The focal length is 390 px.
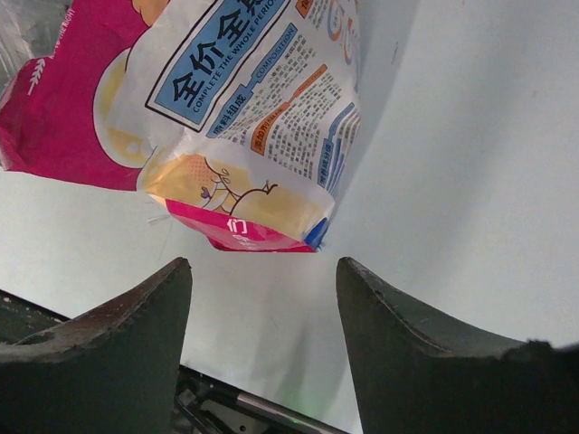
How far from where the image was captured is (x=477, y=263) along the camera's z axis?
0.39 meters

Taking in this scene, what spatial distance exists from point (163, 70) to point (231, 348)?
329 mm

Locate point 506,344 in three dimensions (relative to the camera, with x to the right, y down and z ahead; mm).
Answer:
(39, 23, 72)

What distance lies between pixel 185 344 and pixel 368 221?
24.0 centimetres

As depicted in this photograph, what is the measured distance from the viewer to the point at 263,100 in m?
0.21

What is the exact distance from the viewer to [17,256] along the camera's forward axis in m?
0.46

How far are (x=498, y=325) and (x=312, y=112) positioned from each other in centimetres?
28.1

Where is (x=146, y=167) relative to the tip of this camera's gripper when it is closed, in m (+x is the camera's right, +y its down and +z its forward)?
(-0.058, -0.042, 0.033)

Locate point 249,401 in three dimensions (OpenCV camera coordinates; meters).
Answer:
(-0.043, 0.197, 0.410)

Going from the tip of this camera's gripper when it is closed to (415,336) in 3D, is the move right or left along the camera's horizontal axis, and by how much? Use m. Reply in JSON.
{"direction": "right", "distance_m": 0.035}

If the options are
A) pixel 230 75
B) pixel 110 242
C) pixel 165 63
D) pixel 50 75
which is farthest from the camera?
pixel 110 242

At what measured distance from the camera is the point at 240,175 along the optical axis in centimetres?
22.8

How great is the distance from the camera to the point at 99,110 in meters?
0.14

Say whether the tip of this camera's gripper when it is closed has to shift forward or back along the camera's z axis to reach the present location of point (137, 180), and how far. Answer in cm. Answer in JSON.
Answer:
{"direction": "forward", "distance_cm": 3.5}

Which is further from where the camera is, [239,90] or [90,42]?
[239,90]

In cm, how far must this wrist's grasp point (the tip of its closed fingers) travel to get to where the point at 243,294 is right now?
28.1

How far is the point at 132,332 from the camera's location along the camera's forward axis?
0.273 ft

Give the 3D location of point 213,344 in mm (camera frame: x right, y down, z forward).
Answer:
(-84, 140, 420)

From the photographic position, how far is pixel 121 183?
177mm

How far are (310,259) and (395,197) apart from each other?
0.355ft

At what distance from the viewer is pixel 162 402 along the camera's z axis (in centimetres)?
10.6

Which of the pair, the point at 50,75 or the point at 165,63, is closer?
the point at 50,75

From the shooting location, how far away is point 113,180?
17.1 cm

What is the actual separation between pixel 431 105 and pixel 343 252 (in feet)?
0.58

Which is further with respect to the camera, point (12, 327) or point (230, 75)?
point (12, 327)

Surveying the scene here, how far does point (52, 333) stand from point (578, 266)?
0.44m

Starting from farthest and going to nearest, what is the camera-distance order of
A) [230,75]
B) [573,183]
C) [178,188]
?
1. [573,183]
2. [178,188]
3. [230,75]
